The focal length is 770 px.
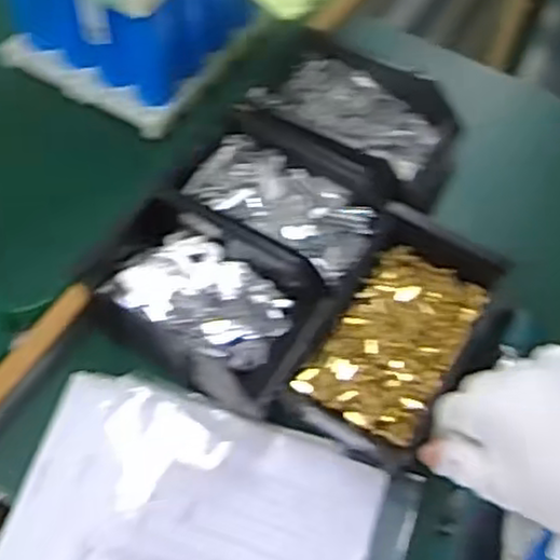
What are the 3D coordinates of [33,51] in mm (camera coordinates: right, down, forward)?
(-225, -209, 693)

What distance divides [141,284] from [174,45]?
0.201m

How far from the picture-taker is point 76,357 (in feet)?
1.971

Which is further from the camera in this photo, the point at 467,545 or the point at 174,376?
the point at 174,376

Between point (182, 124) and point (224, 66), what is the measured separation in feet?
0.270

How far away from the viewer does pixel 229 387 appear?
58.7cm

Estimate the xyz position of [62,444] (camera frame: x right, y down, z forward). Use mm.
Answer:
(-155, 116, 565)

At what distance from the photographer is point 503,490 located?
1.323 ft

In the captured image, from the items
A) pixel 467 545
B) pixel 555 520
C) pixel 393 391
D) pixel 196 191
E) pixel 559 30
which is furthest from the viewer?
pixel 559 30

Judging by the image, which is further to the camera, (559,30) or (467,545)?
(559,30)

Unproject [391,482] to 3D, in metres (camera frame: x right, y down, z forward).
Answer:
(0.079, 0.143, 0.558)

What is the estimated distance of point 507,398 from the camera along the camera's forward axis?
41.1cm

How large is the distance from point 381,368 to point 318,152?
7.52 inches

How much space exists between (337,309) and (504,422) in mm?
204

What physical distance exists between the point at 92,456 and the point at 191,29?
351mm

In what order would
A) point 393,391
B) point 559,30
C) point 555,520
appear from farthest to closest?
1. point 559,30
2. point 393,391
3. point 555,520

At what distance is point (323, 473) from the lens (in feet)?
1.856

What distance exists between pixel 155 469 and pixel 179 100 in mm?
318

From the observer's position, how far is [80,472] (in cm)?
55.6

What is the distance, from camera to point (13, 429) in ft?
1.877

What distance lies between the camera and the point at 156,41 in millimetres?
611

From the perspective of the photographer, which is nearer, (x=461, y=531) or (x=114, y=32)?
(x=461, y=531)

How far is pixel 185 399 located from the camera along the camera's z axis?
0.586m
